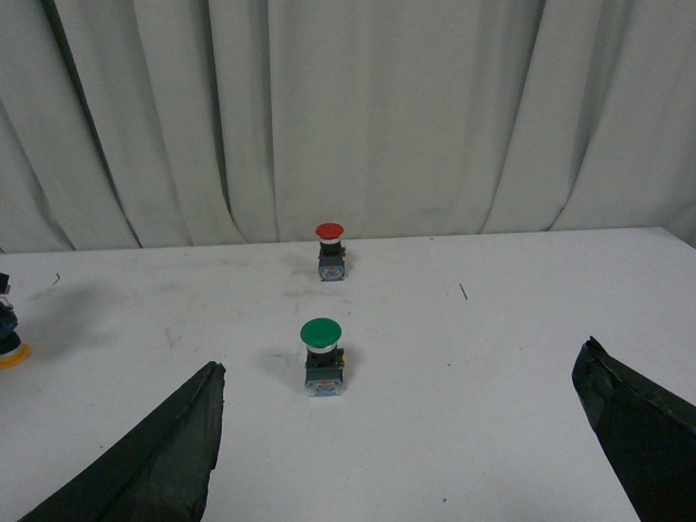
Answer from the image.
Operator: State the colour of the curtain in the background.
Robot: Light grey
Operator: How far does the yellow button at <9, 346> lie from the point of view of this shot? In inches, please. Return JSON.
Robot: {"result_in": 18.8}
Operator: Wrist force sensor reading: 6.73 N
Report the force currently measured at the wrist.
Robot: The wrist force sensor reads 6.73 N.
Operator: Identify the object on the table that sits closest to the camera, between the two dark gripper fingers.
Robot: It is a push-button switch with a round green cap.
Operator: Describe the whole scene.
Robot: Three push-button switches with red, green and yellow caps are spread out on a white table, the yellow one cut off by the left edge. Pale grey curtains hang behind the table. Two dark gripper fingers reach in from the bottom corners.
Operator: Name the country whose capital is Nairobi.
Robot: Nairobi is the capital of Kenya.
Operator: From where this photo was taken, how far away is the point at <583, 209>? In inches, please. Return JSON.
Robot: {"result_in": 27.4}
